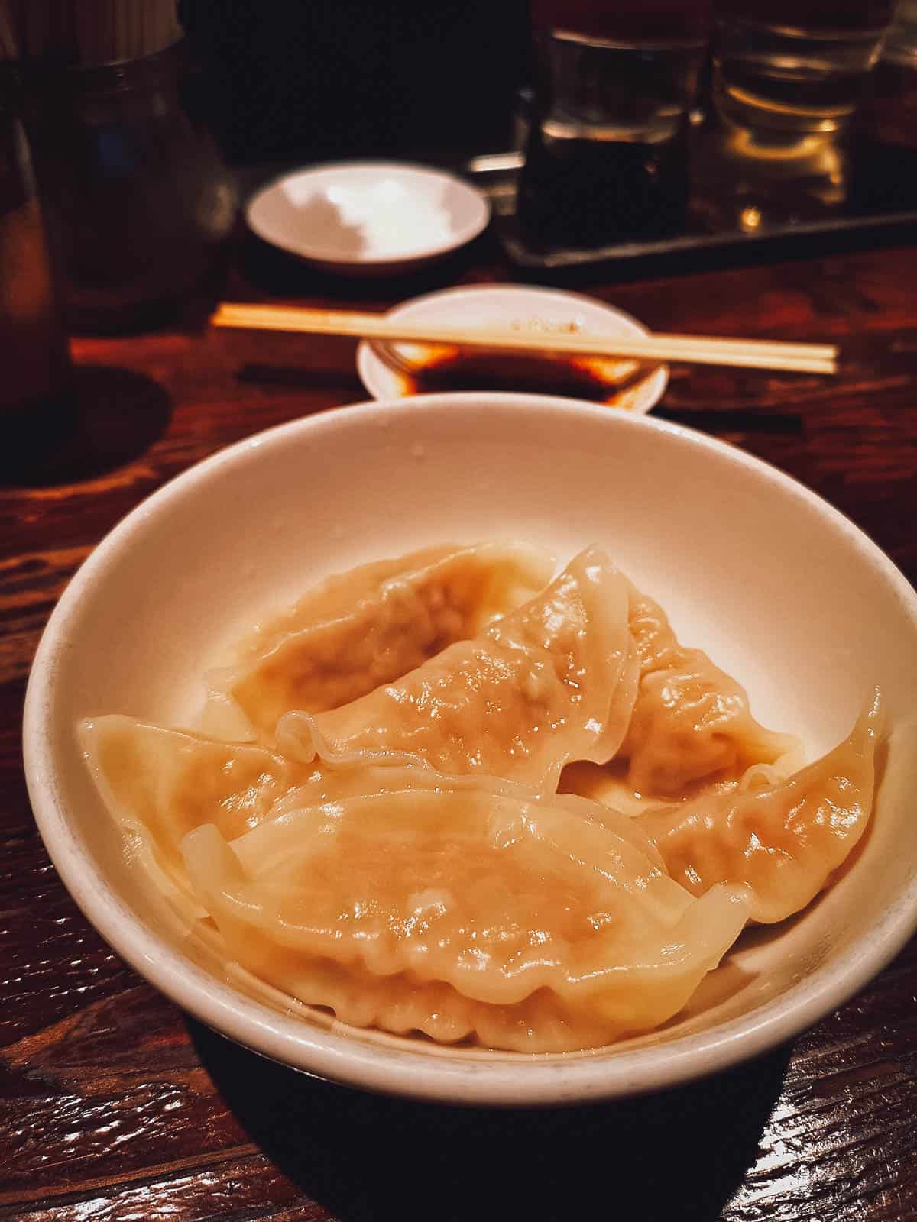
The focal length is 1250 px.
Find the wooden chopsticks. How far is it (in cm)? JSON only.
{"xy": [535, 342], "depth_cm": 38.3}
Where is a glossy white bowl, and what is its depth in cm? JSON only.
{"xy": [368, 215], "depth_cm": 49.3}
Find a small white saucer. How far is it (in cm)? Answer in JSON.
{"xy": [511, 315], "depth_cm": 42.9}
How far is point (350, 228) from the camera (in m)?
0.483
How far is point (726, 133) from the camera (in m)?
0.499
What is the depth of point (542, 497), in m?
0.322
